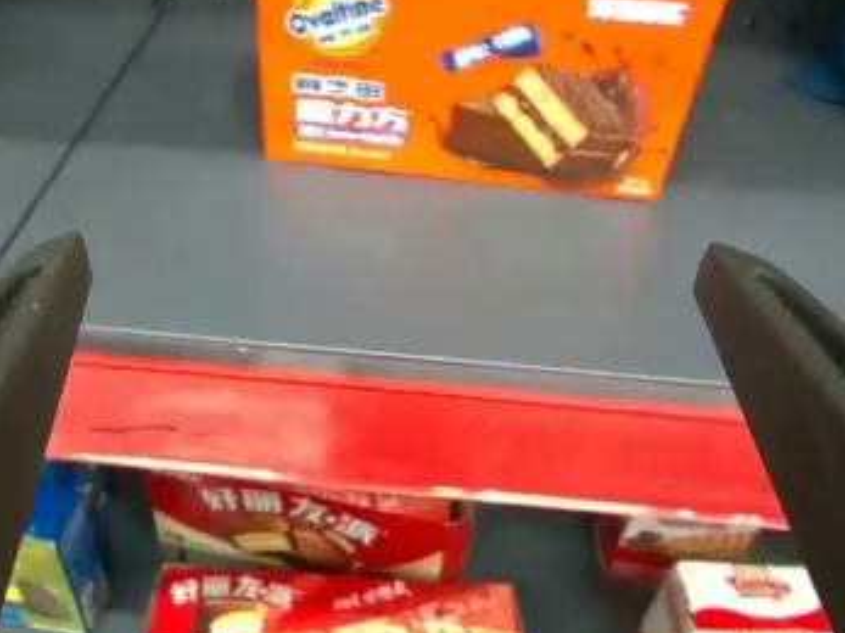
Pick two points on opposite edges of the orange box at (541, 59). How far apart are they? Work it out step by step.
Actual size ≈ 17.1 cm
Endpoints: (258, 38), (700, 71)
Size in pixels = √((700 − 258)² + (71 − 38)²) = 443 px
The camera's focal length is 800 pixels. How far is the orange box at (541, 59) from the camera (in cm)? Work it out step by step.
Depth = focal length × actual size ÷ size in pixels = 800 × 17.1 ÷ 443 = 30.9 cm
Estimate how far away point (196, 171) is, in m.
0.357
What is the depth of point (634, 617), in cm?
62.2
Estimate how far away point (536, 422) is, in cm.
26.3
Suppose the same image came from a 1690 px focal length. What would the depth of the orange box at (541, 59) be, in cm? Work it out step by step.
Depth = focal length × actual size ÷ size in pixels = 1690 × 17.1 ÷ 443 = 65.2 cm
